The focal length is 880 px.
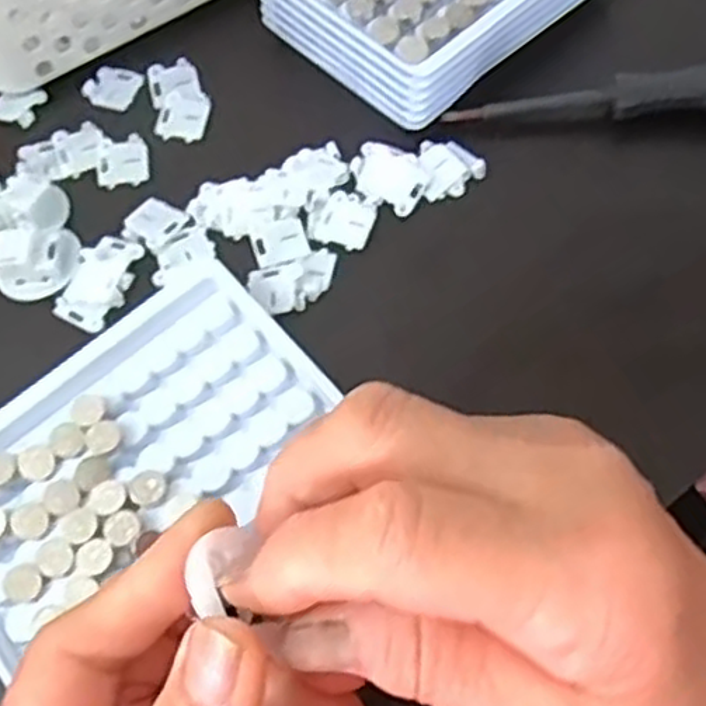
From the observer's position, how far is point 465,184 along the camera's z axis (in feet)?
1.13

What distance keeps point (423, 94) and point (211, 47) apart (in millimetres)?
110

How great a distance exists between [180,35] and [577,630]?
32.6 centimetres

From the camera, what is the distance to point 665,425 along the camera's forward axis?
1.014 ft

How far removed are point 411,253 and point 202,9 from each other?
16.2cm

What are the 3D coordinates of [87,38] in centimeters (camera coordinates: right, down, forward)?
(-11.2, -13.4, 37.9)

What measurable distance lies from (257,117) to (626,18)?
17.6cm

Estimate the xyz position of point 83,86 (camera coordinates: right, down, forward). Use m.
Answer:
(-0.116, -0.115, 0.386)

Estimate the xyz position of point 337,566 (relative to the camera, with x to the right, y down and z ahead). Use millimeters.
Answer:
(-3, 42, 176)

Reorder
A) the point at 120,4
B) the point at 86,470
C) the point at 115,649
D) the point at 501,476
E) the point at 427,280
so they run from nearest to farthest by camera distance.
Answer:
the point at 501,476 → the point at 115,649 → the point at 86,470 → the point at 427,280 → the point at 120,4

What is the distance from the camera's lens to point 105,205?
1.172 feet

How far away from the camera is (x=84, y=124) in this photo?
374 mm

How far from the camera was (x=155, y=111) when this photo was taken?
0.38 meters

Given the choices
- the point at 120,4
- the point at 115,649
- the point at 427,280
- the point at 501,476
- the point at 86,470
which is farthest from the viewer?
the point at 120,4

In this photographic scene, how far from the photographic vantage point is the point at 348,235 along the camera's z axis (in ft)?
1.11

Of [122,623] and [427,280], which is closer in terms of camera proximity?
[122,623]

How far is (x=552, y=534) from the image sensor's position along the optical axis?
0.556 feet

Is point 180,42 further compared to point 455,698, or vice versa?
point 180,42

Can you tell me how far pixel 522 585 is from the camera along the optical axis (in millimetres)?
167

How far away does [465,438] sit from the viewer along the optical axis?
0.622ft

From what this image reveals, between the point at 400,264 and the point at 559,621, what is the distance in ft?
0.63

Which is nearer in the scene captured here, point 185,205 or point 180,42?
point 185,205

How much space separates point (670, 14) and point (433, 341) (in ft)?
0.64
